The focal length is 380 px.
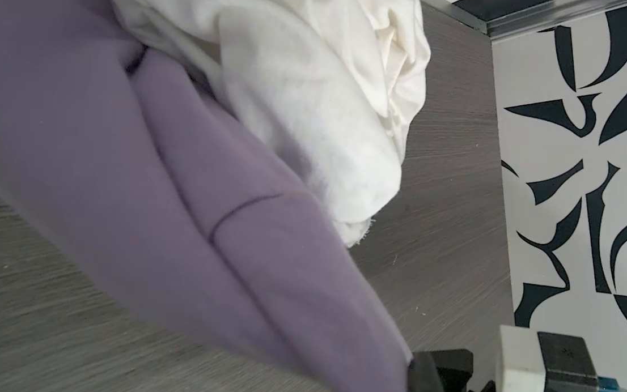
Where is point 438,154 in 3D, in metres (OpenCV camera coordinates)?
(0.178, -0.055, 0.510)

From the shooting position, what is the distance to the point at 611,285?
585 mm

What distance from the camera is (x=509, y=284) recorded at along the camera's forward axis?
651mm

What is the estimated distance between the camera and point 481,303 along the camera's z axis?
1.898 feet

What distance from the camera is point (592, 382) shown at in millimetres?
165

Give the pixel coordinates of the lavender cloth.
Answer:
(86, 119)

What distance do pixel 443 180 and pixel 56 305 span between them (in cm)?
42.8

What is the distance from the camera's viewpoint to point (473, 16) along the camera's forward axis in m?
0.637

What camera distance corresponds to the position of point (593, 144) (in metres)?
0.582

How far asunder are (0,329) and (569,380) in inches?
11.19

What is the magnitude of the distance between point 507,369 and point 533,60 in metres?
0.655

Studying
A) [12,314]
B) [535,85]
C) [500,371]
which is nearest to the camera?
[500,371]

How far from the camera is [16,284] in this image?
9.42 inches

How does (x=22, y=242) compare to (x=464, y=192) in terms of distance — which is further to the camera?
(x=464, y=192)

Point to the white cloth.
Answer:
(286, 60)

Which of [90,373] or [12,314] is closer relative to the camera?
[12,314]

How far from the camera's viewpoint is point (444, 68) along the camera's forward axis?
0.530 m

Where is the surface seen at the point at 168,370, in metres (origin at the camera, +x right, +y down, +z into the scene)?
(-0.090, 0.106, 0.287)

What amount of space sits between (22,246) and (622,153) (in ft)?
2.441
